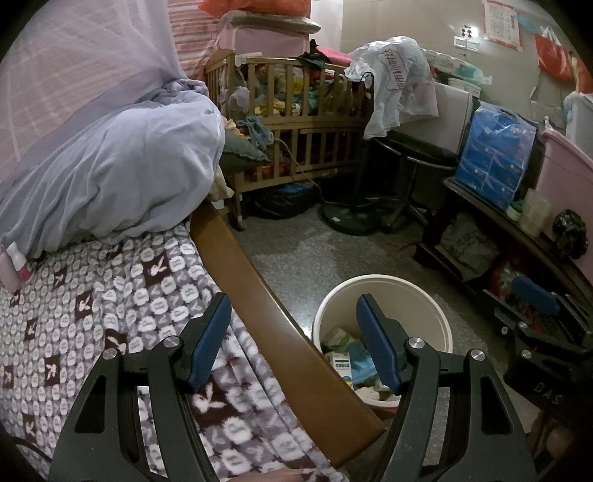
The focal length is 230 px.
**Question:** The spot at pixel (345, 272) — depth (cm)? Number only.
**Answer:** 94.5

**Question:** What's the z-distance of the spot at pixel (260, 336) from the camera (cm)? Number only.
**Answer:** 24.8

**Question:** The spot at pixel (270, 427) and the spot at pixel (116, 262): which one is nearer to the camera?
**Answer:** spot at pixel (270, 427)

**Question:** If I'm looking through this camera, how far away is the spot at pixel (205, 427) (cm)? Number only.
**Answer:** 15.6

